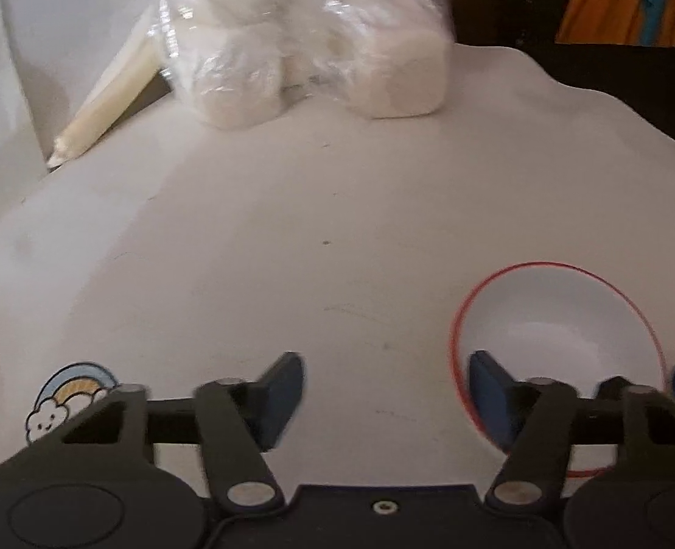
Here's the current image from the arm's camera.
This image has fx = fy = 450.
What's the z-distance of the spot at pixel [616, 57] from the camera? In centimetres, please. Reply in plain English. Somewhere near 68.6 cm.
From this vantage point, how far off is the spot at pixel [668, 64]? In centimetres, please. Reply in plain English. The depth is 76.5 cm.
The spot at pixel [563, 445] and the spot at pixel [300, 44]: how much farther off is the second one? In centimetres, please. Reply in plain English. It's 19.2 cm deeper.
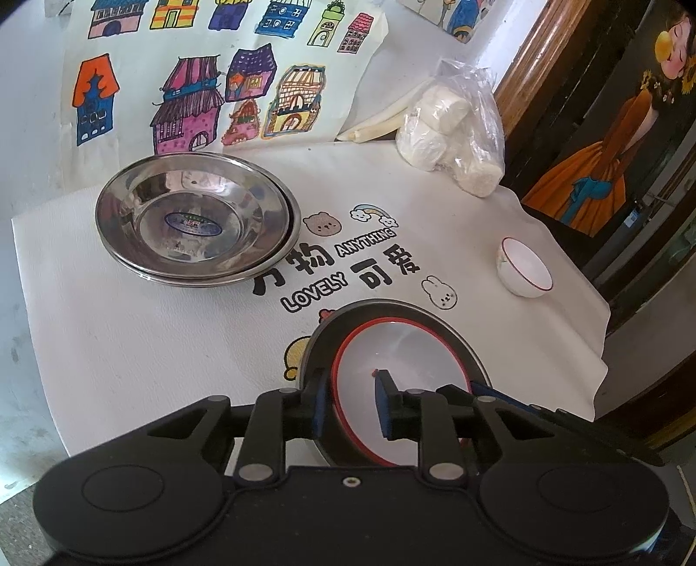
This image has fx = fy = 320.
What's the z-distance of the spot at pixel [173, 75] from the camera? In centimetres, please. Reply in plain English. Somewhere near 21.0 cm.
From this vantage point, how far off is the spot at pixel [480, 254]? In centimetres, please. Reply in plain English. The depth is 40.3 cm.
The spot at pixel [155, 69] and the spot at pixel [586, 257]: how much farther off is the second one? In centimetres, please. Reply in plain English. It's 109.0 cm deeper.
